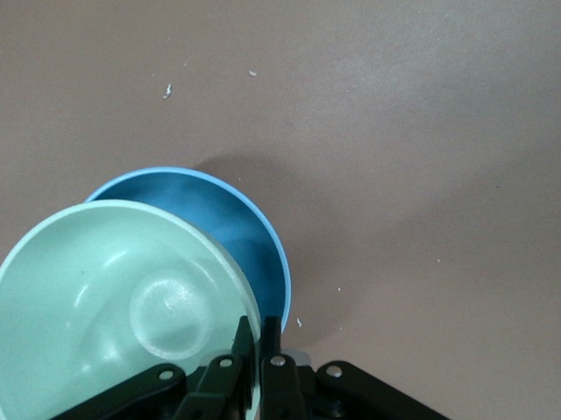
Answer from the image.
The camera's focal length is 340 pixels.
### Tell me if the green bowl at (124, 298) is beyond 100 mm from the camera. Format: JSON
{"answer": true}

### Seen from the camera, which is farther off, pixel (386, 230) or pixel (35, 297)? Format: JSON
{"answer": "pixel (386, 230)"}

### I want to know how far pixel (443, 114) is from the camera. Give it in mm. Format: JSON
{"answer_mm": 216}

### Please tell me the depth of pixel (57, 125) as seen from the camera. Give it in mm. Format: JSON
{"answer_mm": 231}

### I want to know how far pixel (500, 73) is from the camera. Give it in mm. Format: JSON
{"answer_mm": 212}

